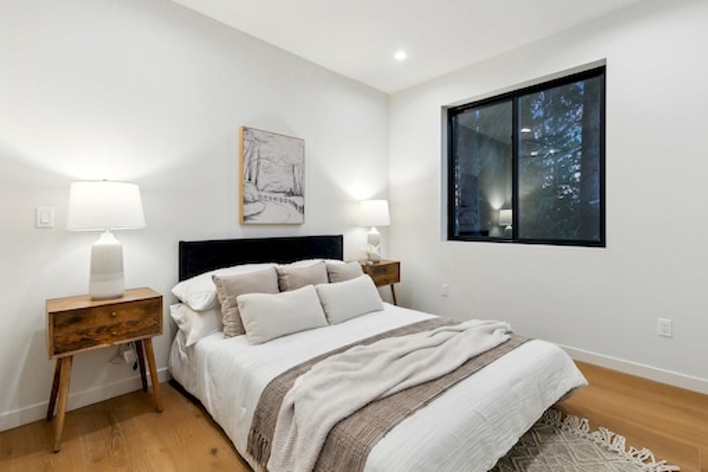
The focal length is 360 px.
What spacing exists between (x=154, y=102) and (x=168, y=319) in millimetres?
1531

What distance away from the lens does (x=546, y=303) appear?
10.0ft

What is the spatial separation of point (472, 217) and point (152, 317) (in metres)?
3.00

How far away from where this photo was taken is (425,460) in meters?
1.19

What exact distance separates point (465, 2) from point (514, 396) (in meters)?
2.55

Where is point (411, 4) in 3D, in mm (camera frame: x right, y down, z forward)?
(426, -1687, 2536)

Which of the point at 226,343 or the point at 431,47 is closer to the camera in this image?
the point at 226,343

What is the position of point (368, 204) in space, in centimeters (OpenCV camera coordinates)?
(16, -33, 376)

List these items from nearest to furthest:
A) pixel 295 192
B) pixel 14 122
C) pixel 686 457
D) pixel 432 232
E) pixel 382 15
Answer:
pixel 686 457 → pixel 14 122 → pixel 382 15 → pixel 295 192 → pixel 432 232

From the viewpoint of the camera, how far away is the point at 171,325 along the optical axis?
2.67 m

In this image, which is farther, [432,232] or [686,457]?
[432,232]

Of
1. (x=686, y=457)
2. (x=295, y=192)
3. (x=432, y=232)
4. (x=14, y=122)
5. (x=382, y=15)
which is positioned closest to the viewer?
(x=686, y=457)

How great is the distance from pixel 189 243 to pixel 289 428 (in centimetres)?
165

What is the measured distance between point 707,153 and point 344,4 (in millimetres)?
2664

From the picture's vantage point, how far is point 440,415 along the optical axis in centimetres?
135

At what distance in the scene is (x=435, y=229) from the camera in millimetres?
3874

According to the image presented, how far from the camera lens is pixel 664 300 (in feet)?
8.06

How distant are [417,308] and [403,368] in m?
2.45

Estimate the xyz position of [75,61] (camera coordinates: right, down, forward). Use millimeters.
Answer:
(-1683, -1064, 2230)

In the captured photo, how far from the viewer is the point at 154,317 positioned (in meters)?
2.21

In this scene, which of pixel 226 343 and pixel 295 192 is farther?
pixel 295 192

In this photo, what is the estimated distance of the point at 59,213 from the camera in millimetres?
2223

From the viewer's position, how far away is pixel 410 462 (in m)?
1.16
